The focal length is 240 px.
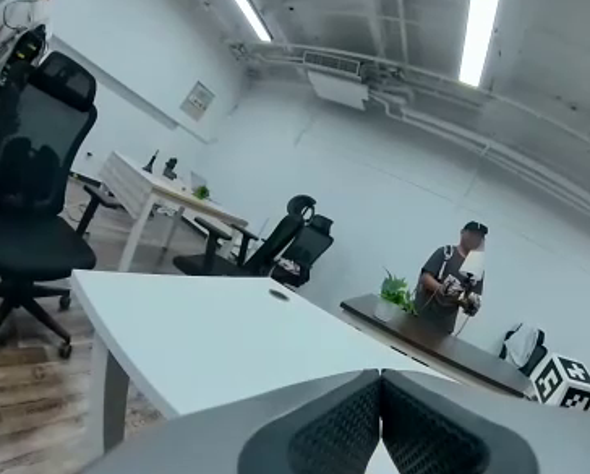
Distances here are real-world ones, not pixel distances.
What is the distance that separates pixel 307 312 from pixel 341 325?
0.389 ft

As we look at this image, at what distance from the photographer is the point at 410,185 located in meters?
2.99

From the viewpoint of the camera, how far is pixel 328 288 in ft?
10.61

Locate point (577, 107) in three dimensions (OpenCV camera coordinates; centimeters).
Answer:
(320.8, -170.7, 146.9)

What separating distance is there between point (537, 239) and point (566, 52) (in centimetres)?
228.1

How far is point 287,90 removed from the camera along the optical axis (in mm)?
4377

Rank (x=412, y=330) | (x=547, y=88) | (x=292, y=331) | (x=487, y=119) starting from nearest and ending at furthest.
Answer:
1. (x=292, y=331)
2. (x=412, y=330)
3. (x=547, y=88)
4. (x=487, y=119)

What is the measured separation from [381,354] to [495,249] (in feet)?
9.08

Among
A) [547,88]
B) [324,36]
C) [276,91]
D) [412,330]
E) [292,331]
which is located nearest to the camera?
[292,331]

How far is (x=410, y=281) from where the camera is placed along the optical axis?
2.74 m

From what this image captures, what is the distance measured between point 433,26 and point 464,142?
1.45 metres

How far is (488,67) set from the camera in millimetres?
2013

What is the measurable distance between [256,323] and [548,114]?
399.1 cm

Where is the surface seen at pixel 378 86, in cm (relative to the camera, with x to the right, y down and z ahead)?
(99.6, -204.9, 288.9)

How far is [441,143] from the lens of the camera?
2.90 meters

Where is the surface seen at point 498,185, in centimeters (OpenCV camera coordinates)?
(259.5, -72.9, 243.7)

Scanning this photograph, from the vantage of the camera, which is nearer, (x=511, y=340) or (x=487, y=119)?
(x=511, y=340)

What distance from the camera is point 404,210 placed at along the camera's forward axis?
2959 millimetres

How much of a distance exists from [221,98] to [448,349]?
5.29 meters

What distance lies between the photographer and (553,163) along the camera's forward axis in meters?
2.02

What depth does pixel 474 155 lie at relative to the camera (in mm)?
2664

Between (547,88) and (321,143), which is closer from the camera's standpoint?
(547,88)

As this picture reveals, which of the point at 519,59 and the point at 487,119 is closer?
the point at 519,59
